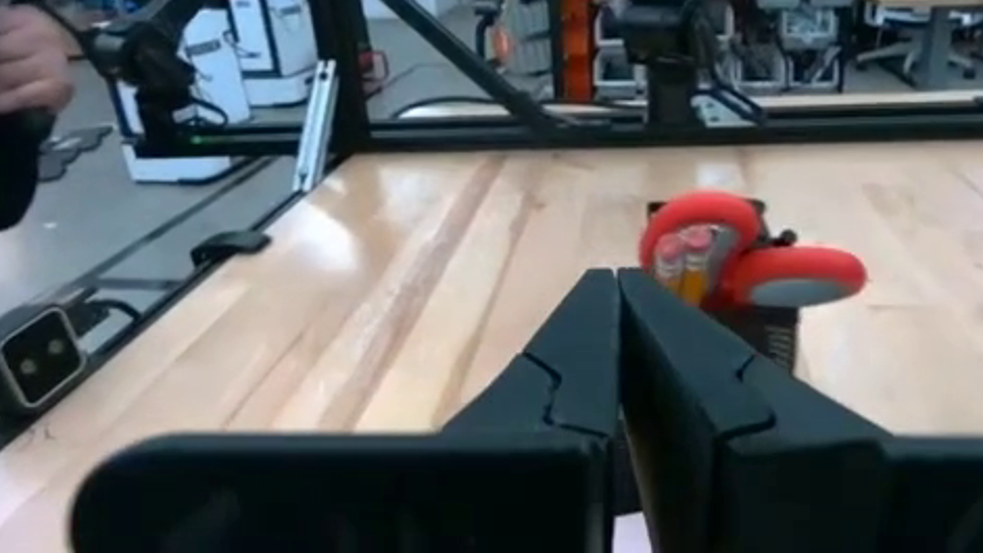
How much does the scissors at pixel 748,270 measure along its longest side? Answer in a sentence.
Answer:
Taking its longest dimension, the scissors at pixel 748,270 measures about 0.060 metres.
